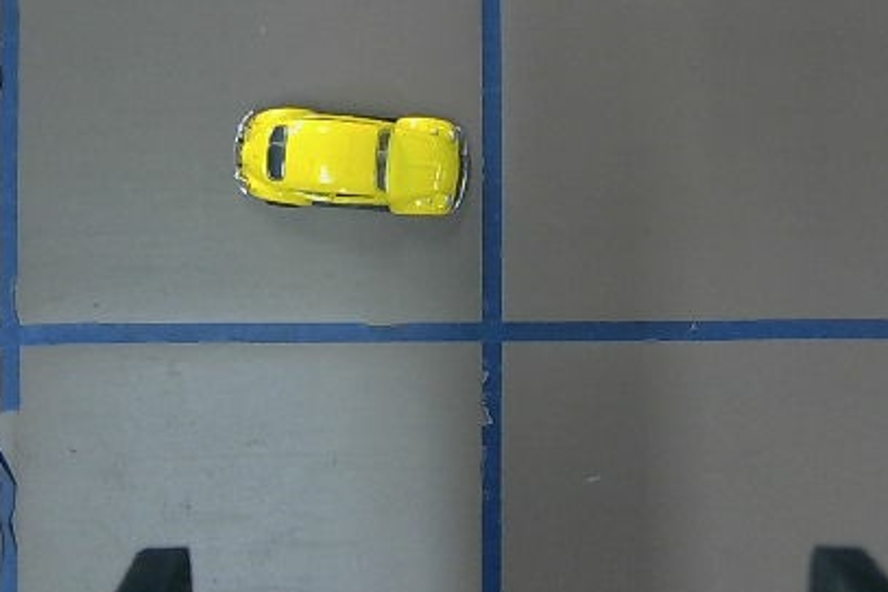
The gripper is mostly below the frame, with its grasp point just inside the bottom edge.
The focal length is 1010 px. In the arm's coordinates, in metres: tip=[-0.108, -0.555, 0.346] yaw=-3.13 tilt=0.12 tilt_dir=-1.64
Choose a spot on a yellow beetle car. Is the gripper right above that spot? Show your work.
Yellow beetle car: at (300, 156)
Going straight down, the gripper lands at: (432, 334)
Gap right in the image ≈ -0.063 m
Gap up in the image ≈ 0.090 m
Image right, in the arm's axes = (cos(yaw), sin(yaw)) = (cos(-3.13), sin(-3.13)) = (-1.000, -0.012)
Image up, in the arm's axes = (-sin(yaw), cos(yaw)) = (0.012, -1.000)
Move = gap right × image right + gap up × image up = -0.063 × (-1.000, -0.012) + 0.090 × (0.012, -1.000) = (0.064, -0.089) m
Goal = tip + move = (-0.108, -0.555) + (0.064, -0.089) = (-0.044, -0.644) m
Length of the move = √(0.064² + (-0.089)²) = 0.110 m
Lined up (within 0.02 m)? 0.110 ≥ 0.02, so no
